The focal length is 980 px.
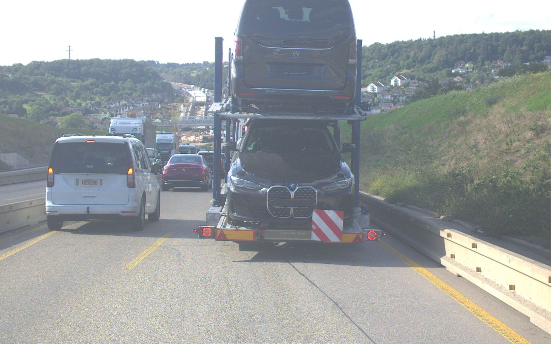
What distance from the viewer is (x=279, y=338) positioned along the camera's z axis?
812 centimetres

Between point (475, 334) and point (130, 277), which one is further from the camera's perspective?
point (130, 277)

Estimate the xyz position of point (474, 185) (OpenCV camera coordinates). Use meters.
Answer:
(5.20, 0.43, 25.44)

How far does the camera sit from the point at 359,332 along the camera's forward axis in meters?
8.28

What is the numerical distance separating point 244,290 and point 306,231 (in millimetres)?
4124

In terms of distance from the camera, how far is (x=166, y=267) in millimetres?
12871

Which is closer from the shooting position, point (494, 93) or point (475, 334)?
point (475, 334)

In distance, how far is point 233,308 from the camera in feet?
31.4

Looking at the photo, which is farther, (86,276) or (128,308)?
(86,276)

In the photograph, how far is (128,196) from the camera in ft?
58.2

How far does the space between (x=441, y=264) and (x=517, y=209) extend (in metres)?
4.33

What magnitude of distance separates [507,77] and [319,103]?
4933 centimetres

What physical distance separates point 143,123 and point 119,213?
56.0 meters

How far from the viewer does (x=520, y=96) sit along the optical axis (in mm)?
55280

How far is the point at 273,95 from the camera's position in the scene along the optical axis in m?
13.9

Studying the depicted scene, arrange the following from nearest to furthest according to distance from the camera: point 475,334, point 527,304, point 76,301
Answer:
point 475,334 < point 527,304 < point 76,301

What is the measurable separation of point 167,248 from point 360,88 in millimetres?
4095

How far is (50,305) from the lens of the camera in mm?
9615

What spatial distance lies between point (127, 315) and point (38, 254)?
570cm

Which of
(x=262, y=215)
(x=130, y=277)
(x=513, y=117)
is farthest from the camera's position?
(x=513, y=117)

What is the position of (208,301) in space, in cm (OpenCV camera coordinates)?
(-66, 134, 995)

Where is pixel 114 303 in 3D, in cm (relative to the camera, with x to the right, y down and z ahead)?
(-159, 134, 982)

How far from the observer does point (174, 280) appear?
37.9 ft
